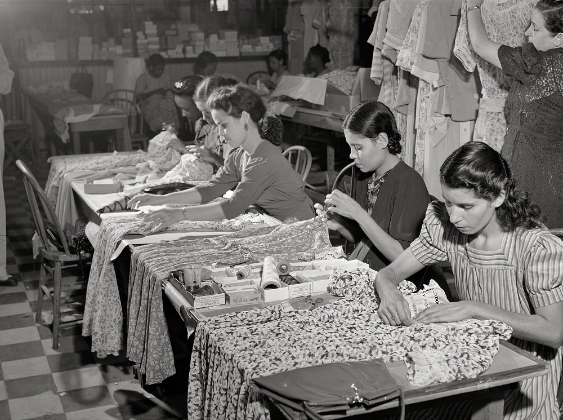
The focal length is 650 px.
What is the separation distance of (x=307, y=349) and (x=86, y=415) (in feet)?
5.85

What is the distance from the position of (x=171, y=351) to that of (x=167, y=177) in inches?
68.3

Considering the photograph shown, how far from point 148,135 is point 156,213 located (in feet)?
21.8

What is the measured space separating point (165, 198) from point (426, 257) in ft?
6.11

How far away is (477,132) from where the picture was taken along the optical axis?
13.1 ft

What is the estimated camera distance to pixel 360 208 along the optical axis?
2.76m

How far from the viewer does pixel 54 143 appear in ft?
33.7

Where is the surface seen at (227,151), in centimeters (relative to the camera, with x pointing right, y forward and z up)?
(-39, 468, 42)

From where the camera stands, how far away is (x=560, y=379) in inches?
94.5

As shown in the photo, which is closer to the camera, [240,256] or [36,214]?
[240,256]

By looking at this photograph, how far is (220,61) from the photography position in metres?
11.3

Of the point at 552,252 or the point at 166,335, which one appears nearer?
the point at 552,252

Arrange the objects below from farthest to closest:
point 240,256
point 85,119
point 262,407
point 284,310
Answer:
point 85,119
point 240,256
point 284,310
point 262,407

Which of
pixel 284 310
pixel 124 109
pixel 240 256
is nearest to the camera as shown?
pixel 284 310

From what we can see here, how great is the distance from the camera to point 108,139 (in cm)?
978

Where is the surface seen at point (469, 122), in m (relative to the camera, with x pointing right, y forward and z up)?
(1.27, 4.39, 0.59)

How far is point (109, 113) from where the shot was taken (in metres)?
8.28

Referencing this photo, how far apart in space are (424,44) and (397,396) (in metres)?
3.17

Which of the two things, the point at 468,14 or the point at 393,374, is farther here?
the point at 468,14

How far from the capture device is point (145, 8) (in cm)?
1109

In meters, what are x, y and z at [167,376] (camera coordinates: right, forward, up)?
(-0.50, 2.87, -0.74)

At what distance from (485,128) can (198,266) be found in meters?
2.26

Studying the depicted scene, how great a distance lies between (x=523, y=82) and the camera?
327 cm
